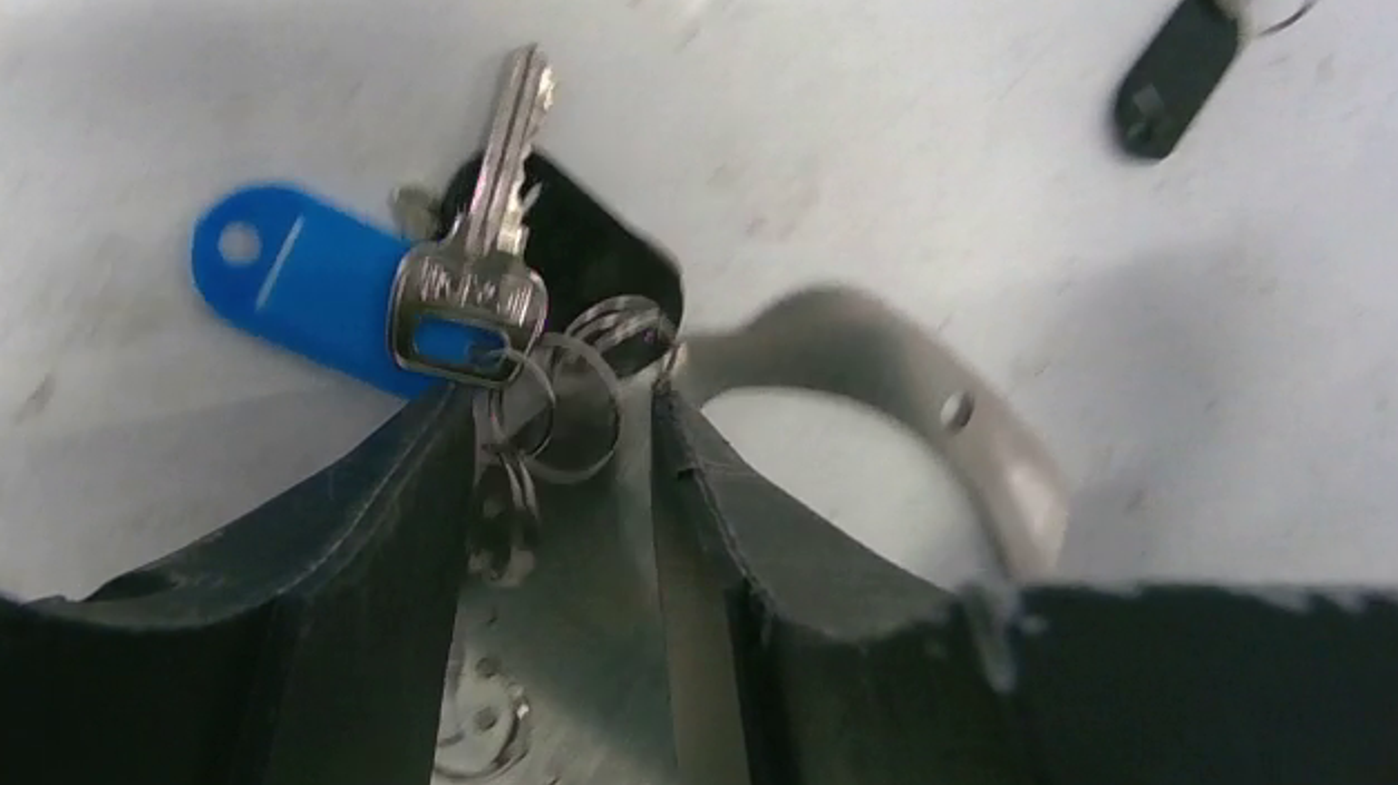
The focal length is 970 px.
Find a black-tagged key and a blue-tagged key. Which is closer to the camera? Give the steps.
Black-tagged key: pixel (1178, 70), depth: about 21.5 cm
Blue-tagged key: pixel (293, 262), depth: about 13.9 cm
Comparison: 13.9 < 21.5
Answer: blue-tagged key
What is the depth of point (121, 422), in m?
0.138
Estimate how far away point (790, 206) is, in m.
0.180
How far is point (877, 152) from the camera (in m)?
0.187
